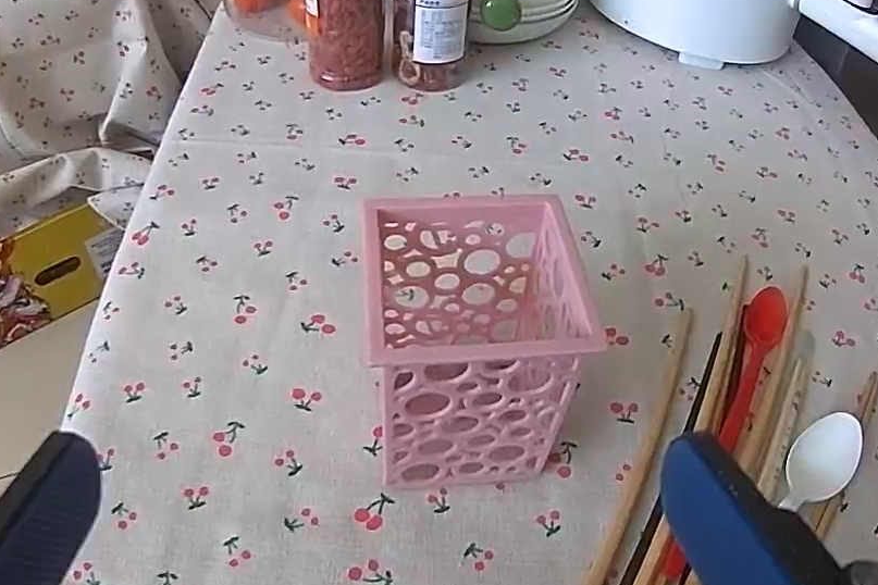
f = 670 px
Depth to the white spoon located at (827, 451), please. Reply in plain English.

The white spoon located at (827, 451) sits about 25.6 centimetres away.

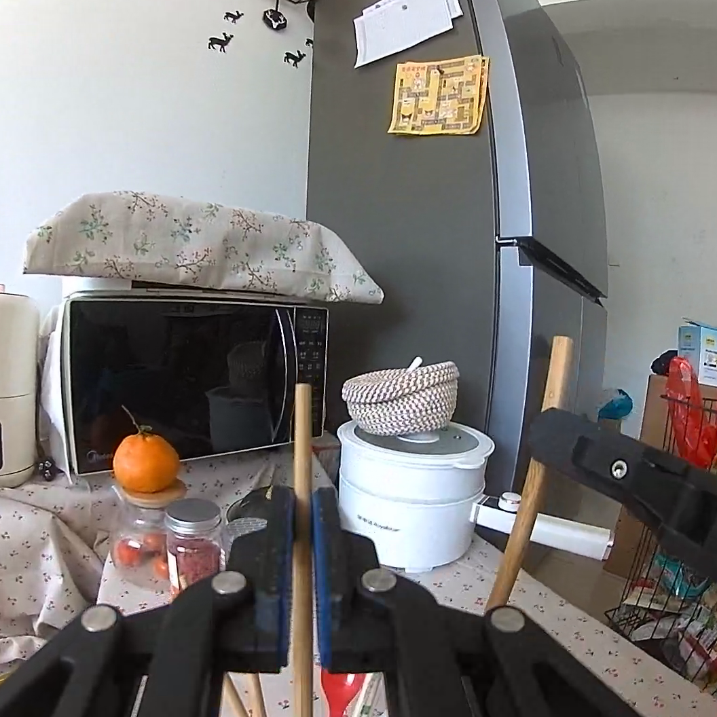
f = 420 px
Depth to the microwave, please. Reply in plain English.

The microwave sits about 60.6 centimetres away.

